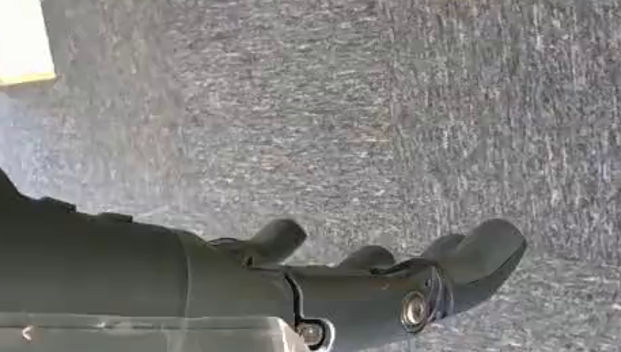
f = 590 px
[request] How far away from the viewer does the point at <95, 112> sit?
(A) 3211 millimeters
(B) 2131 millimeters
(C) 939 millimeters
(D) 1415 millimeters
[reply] D
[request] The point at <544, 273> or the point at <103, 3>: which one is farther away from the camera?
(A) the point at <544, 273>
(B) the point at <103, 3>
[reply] B
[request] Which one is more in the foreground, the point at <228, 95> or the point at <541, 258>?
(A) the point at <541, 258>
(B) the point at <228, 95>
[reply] A
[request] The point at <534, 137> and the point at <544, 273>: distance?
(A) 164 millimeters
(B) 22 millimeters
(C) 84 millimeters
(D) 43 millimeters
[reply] A
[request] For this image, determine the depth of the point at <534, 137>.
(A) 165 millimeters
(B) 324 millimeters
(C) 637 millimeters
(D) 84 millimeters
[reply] C
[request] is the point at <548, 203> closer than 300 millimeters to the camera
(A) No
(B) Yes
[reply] A
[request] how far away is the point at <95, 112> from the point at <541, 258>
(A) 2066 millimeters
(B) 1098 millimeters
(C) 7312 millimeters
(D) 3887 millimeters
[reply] B
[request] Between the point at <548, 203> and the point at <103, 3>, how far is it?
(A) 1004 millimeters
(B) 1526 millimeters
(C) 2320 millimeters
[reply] A
